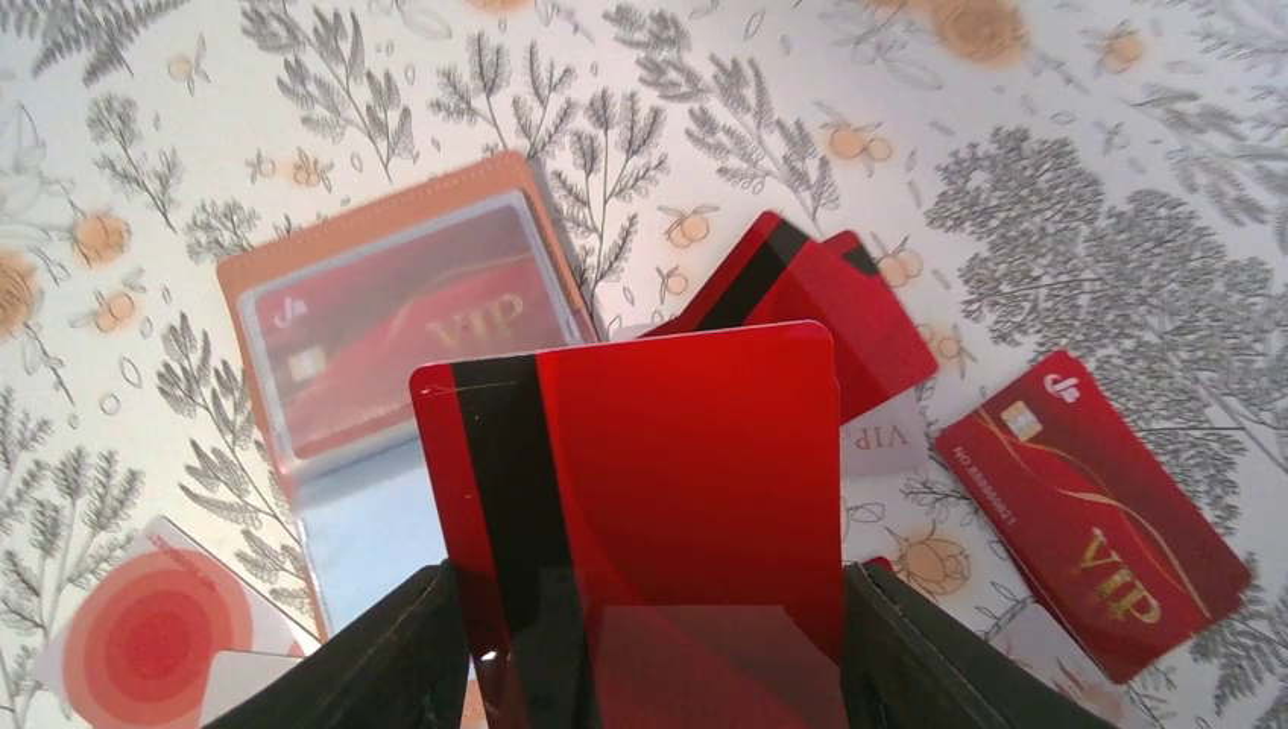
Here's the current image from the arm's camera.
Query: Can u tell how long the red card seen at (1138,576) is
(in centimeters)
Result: approx. 8.7 centimeters
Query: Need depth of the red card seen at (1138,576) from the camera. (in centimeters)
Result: approx. 19.0 centimeters
